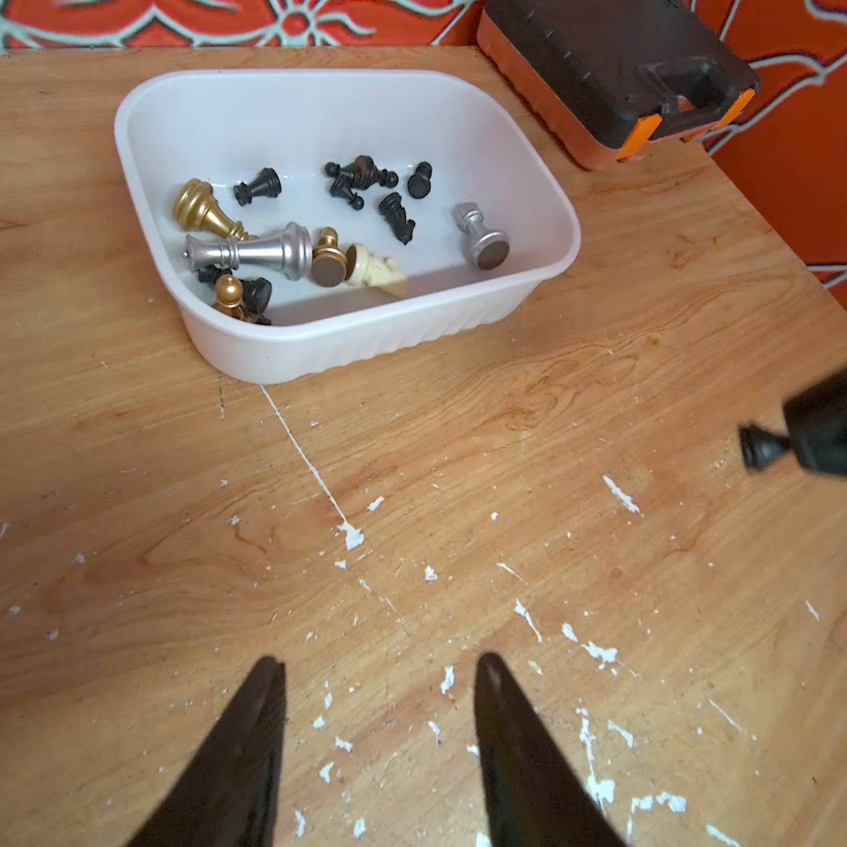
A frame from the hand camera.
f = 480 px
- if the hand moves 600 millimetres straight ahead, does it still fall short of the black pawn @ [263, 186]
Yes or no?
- No.
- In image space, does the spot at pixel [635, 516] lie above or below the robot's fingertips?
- Above.
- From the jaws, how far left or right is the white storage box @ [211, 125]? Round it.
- 10 centimetres to the left.
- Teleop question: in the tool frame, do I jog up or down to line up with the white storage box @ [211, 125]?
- Up.
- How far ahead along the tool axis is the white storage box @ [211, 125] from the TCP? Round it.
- 25 centimetres.
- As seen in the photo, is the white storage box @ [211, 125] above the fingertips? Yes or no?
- Yes.
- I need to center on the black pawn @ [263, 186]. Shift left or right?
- Left.
